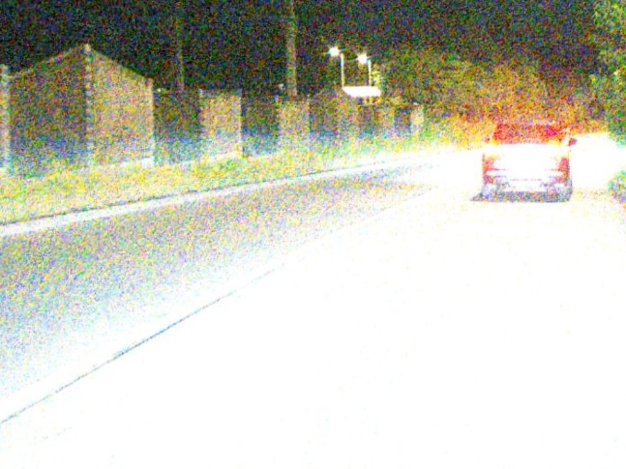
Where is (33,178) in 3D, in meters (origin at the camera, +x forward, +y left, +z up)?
(25.33, 4.40, 0.86)

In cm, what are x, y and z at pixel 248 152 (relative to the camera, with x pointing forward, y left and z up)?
(4064, 166, 202)

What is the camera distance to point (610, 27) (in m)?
46.0

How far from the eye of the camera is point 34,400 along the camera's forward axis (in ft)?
28.7

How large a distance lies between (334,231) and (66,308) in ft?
30.0

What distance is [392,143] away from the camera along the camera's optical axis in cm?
5721

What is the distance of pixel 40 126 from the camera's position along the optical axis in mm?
25860

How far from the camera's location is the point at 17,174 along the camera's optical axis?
2452 cm

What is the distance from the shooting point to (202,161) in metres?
36.1

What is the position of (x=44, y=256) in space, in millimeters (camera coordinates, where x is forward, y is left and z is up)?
(18309, 3046, -228)

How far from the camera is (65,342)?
10920mm

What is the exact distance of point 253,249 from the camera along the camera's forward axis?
756 inches

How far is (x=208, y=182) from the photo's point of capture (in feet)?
108
